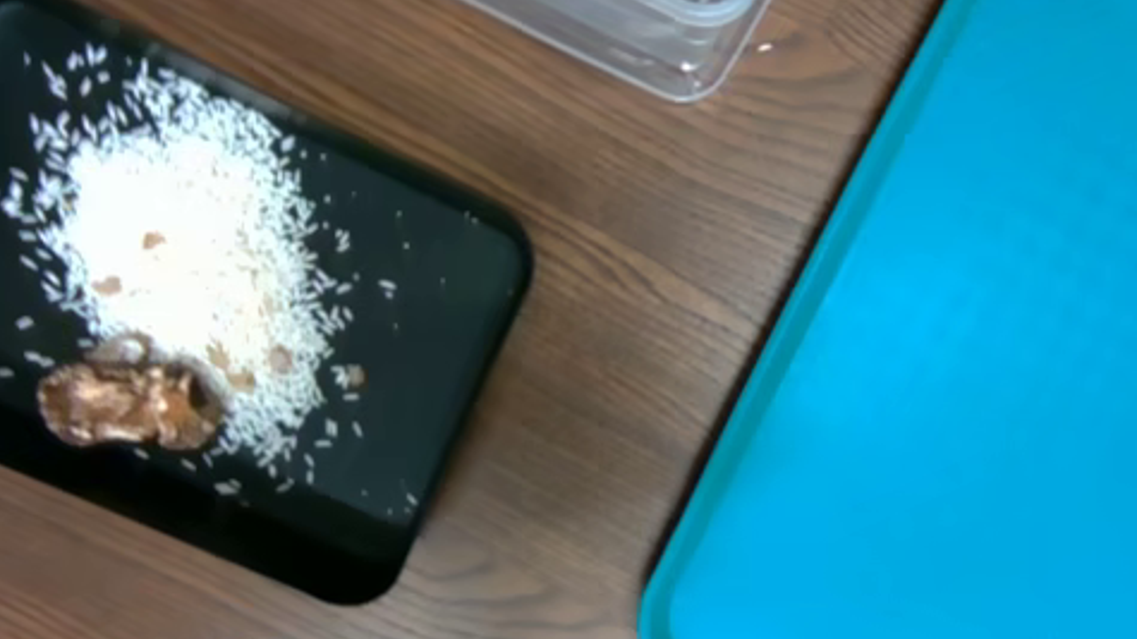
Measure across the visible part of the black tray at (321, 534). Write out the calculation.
Actual size ≈ 19.3 cm
Edges: (69, 492), (241, 86)
Size in pixels = √((241 - 69)² + (492 - 86)²) = 441 px
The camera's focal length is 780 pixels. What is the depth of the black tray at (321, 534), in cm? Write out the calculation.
Distance = focal length × actual size / size in pixels = 780 × 19.3 / 441 = 34.1 cm
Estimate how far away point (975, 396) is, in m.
0.38
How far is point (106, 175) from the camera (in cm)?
33.7
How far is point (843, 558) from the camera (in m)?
0.38
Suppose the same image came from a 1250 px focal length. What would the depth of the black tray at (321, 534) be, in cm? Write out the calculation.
Distance = focal length × actual size / size in pixels = 1250 × 19.3 / 441 = 54.7 cm
